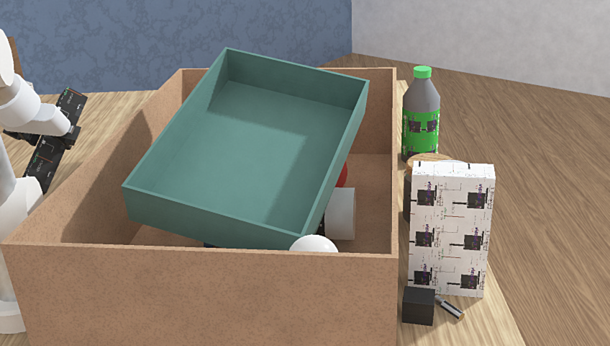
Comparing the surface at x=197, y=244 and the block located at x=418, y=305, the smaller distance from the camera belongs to the block located at x=418, y=305.
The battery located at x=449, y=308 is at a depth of 30 in.
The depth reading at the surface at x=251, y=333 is 25 in.
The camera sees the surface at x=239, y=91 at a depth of 39 in.
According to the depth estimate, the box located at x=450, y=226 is 30 in from the camera.
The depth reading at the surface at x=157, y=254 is 24 in.
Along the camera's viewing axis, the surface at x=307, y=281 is 24 in out.
